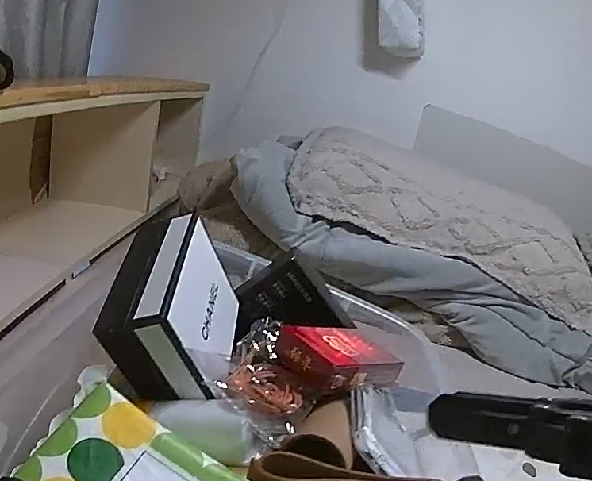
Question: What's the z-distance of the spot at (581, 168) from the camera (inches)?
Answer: Depth: 48.2 inches.

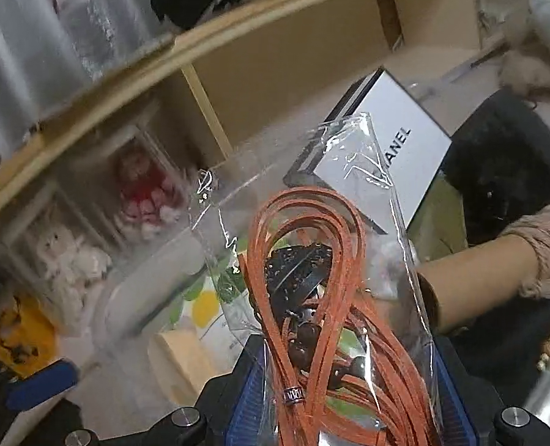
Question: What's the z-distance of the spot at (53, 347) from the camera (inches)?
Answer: Depth: 21.6 inches.

